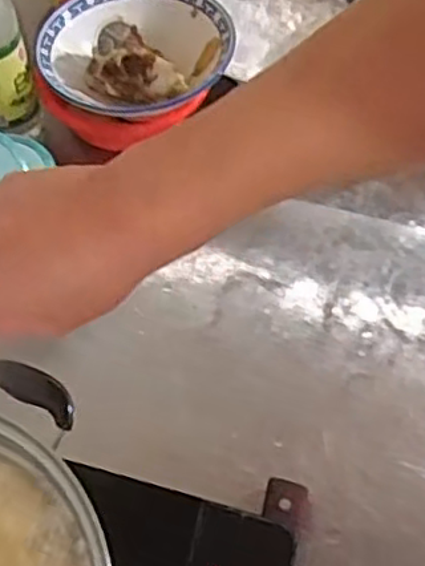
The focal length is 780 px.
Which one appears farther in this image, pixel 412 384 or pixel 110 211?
pixel 412 384

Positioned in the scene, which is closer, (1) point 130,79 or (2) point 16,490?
(2) point 16,490

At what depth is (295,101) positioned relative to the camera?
1.094 feet

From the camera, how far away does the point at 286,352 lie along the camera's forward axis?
2.268ft

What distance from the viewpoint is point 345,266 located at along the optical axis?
0.732 meters

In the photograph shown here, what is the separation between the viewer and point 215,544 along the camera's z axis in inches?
21.65

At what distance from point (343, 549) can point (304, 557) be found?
0.029m

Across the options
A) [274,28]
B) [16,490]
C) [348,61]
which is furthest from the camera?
[274,28]

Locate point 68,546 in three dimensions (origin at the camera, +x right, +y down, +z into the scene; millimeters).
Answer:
(-88, 159, 490)

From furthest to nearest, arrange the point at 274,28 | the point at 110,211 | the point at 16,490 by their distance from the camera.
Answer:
the point at 274,28 → the point at 16,490 → the point at 110,211

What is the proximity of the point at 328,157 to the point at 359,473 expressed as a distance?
1.185 ft

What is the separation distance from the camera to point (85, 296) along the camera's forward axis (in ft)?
1.232

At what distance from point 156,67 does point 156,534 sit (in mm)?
414

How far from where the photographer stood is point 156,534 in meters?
0.551

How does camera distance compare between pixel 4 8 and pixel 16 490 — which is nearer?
pixel 16 490

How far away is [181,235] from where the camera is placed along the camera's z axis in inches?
14.41

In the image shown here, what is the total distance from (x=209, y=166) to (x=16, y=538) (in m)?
0.292

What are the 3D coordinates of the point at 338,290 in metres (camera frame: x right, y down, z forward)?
(0.113, 0.006, 0.719)

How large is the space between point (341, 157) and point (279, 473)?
35.2 centimetres

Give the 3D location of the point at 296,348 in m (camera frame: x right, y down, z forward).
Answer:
(0.073, 0.056, 0.694)

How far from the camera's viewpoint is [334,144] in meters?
0.343

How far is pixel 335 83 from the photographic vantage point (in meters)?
0.328

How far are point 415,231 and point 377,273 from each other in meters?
0.062
